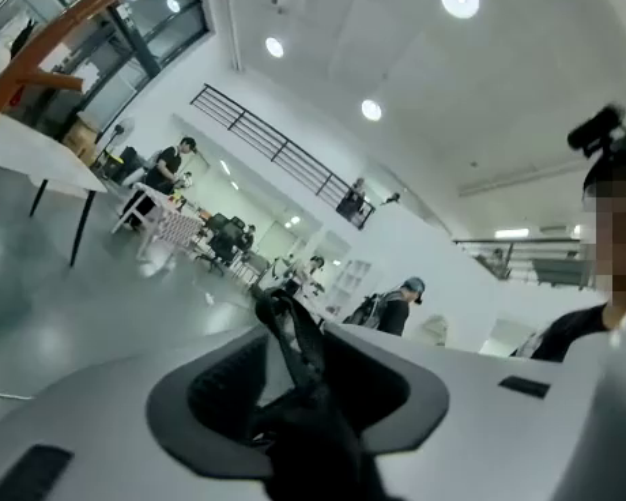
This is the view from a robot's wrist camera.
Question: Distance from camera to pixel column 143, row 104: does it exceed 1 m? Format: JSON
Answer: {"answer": true}

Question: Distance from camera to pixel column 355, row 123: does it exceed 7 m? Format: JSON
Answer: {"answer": false}

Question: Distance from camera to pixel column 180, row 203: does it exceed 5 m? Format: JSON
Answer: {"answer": false}

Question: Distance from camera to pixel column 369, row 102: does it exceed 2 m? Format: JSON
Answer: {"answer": true}

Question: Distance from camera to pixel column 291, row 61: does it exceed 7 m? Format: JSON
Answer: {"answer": false}

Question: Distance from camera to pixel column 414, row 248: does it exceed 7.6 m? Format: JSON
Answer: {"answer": false}

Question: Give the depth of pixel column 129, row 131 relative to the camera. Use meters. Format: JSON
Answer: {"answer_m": 3.24}

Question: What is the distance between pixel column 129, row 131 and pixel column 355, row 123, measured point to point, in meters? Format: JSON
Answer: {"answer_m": 6.17}

